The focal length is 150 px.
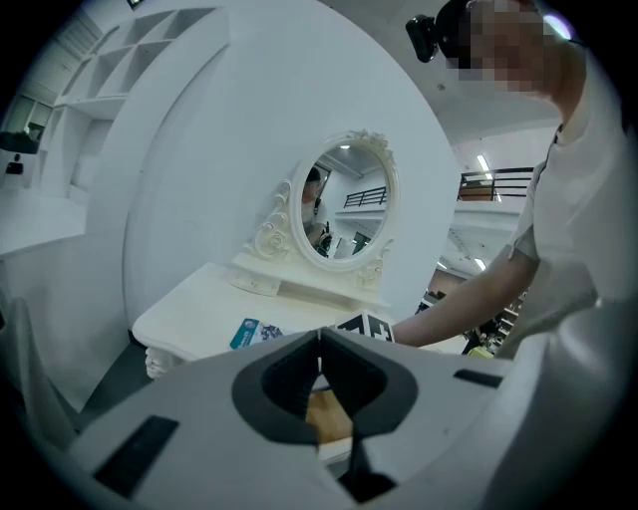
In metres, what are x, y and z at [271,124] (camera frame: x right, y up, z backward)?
(-0.201, 0.572, -0.515)

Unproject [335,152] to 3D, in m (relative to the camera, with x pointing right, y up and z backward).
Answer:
(0.079, 0.464, -0.600)

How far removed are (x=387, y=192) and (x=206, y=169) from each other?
0.86m

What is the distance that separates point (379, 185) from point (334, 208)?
29.3cm

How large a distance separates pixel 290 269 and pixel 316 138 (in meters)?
0.59

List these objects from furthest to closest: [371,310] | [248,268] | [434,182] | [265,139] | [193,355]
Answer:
[434,182] > [371,310] > [265,139] > [248,268] > [193,355]

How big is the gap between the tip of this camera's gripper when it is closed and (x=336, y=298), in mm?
606

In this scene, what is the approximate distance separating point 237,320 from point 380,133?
93.5 cm

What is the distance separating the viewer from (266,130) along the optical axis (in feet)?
1.70

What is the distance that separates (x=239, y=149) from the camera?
20.15 inches

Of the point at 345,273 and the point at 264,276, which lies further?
the point at 345,273

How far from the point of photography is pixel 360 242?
0.77 m

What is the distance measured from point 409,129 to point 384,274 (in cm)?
91.5

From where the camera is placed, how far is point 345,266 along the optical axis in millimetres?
711

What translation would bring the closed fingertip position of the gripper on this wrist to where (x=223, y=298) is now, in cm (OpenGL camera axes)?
(-28.2, -7.2, -27.9)

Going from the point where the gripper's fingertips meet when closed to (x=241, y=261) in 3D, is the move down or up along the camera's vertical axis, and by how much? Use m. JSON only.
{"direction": "up", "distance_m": 0.032}

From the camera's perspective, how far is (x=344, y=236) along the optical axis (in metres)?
0.75

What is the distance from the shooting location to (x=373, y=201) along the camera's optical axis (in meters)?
0.75

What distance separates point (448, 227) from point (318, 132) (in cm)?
114.2

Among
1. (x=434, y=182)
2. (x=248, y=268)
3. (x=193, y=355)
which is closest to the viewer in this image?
(x=193, y=355)

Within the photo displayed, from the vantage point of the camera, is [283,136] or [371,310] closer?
[283,136]

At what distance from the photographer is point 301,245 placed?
0.62 metres

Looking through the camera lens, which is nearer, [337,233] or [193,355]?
[193,355]

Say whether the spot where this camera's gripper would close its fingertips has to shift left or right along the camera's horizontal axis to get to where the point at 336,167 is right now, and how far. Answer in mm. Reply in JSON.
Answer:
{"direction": "right", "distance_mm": 79}

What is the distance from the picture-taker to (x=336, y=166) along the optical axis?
640 millimetres

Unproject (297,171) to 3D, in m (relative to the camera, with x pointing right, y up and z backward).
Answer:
(-0.082, 0.337, -0.556)

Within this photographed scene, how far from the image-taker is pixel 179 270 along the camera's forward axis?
20.99 inches
